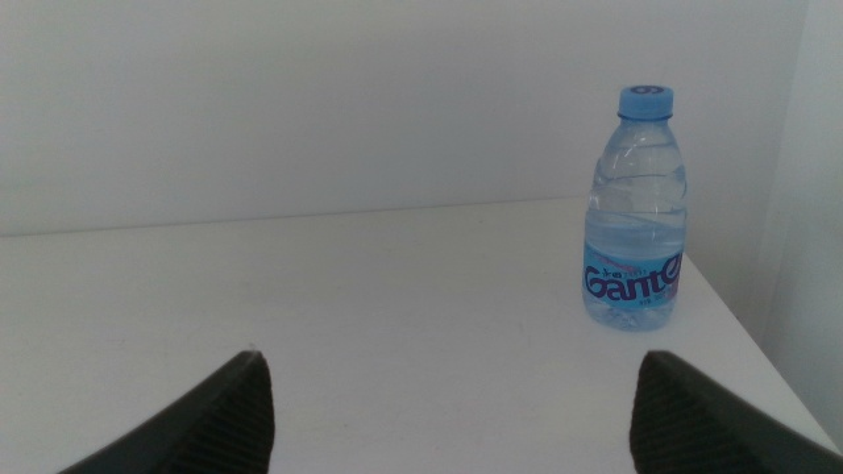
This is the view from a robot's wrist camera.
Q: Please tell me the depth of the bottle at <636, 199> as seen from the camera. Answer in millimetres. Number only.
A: 375
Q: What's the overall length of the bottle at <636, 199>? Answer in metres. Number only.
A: 0.159
